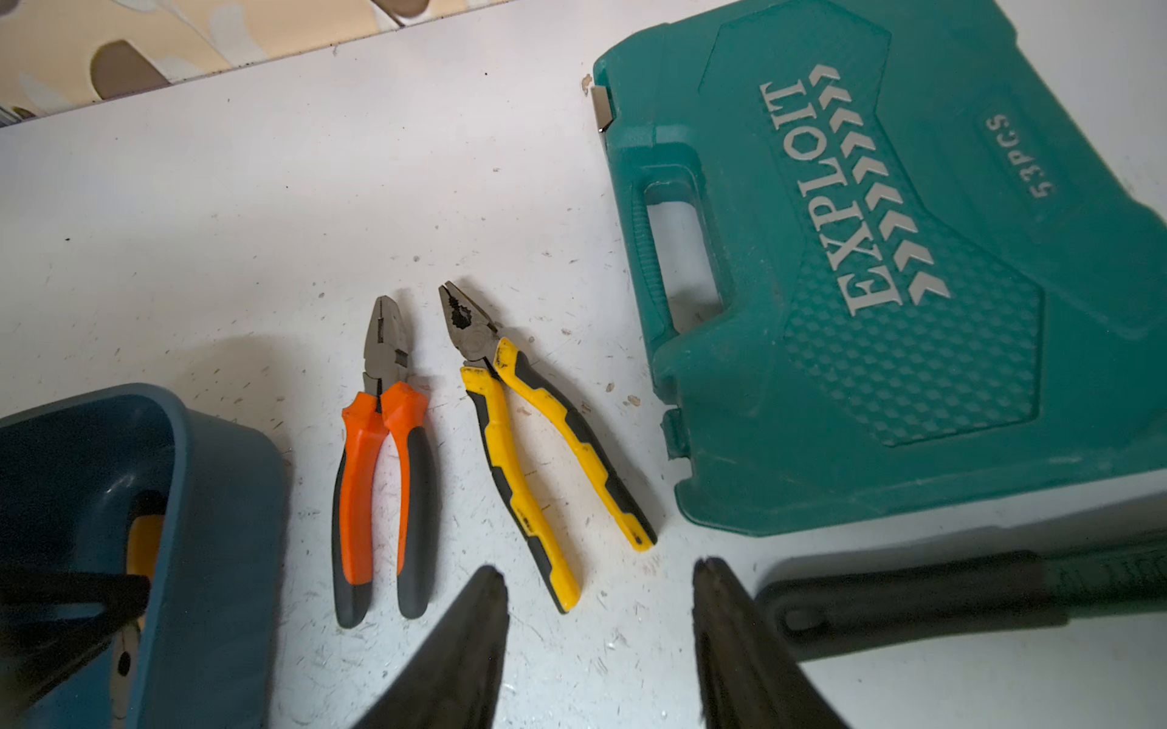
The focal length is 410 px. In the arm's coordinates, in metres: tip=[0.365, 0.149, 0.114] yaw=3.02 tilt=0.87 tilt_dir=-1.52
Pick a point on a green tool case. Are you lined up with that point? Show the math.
Green tool case: at (884, 315)
Spot straight below the gripper: (646, 567)
Gap right in the image ≈ 0.096 m
Gap up in the image ≈ 0.084 m
Image right, in the arm's axes = (cos(yaw), sin(yaw)) = (cos(3.02), sin(3.02)) = (-0.993, 0.121)
Image up, in the arm's axes = (-sin(yaw), cos(yaw)) = (-0.121, -0.993)
Move = gap right × image right + gap up × image up = 0.096 × (-0.993, 0.121) + 0.084 × (-0.121, -0.993) = (-0.105, -0.072) m
Target = tip + move = (0.365, 0.149) + (-0.105, -0.072) = (0.260, 0.077) m
Length of the move = √((-0.105)² + (-0.072)²) = 0.127 m
Lined up (within 0.02 m)? 0.127 ≥ 0.02, so no
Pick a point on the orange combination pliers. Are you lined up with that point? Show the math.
Orange combination pliers: at (359, 497)
Spot straight below the gripper: (646, 567)
Gap right in the image ≈ -0.149 m
Gap up in the image ≈ 0.028 m
Image right, in the arm's axes = (cos(yaw), sin(yaw)) = (cos(3.02), sin(3.02)) = (-0.993, 0.121)
Image up, in the arm's axes = (-sin(yaw), cos(yaw)) = (-0.121, -0.993)
Move = gap right × image right + gap up × image up = -0.149 × (-0.993, 0.121) + 0.028 × (-0.121, -0.993) = (0.145, -0.046) m
Target = tip + move = (0.365, 0.149) + (0.145, -0.046) = (0.510, 0.103) m
Length of the move = √(0.145² + (-0.046)²) = 0.152 m
Lined up (within 0.02 m)? 0.152 ≥ 0.02, so no
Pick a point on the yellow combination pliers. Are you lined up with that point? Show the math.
Yellow combination pliers: at (470, 327)
Spot straight below the gripper: (646, 567)
Gap right in the image ≈ -0.094 m
Gap up in the image ≈ 0.114 m
Image right, in the arm's axes = (cos(yaw), sin(yaw)) = (cos(3.02), sin(3.02)) = (-0.993, 0.121)
Image up, in the arm's axes = (-sin(yaw), cos(yaw)) = (-0.121, -0.993)
Move = gap right × image right + gap up × image up = -0.094 × (-0.993, 0.121) + 0.114 × (-0.121, -0.993) = (0.080, -0.125) m
Target = tip + move = (0.365, 0.149) + (0.080, -0.125) = (0.445, 0.024) m
Length of the move = √(0.080² + (-0.125)²) = 0.148 m
Lined up (within 0.02 m)? 0.148 ≥ 0.02, so no
